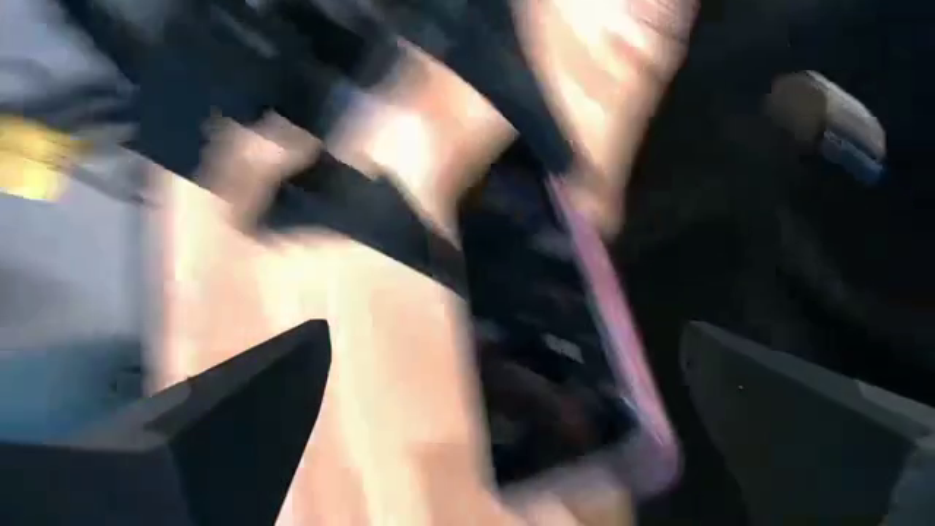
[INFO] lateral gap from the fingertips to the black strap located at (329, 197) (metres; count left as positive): +0.070
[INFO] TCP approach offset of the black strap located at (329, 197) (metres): 0.109
